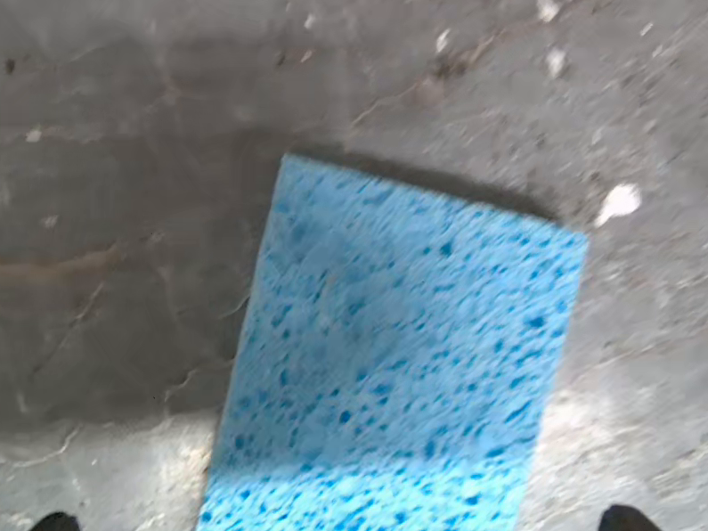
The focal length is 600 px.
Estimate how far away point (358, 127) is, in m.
0.15
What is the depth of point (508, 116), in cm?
15.2
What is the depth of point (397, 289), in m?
0.14
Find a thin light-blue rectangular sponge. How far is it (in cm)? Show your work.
Position in the image: (410, 300)
Opposite edges: (221, 425), (521, 498)
Apparent span = √((521 − 221)² + (498 − 425)²) = 309 px
Actual span ≈ 7.4 cm
Depth = focal length × actual span / apparent span = 600 × 7.4 / 309 = 14.4 cm
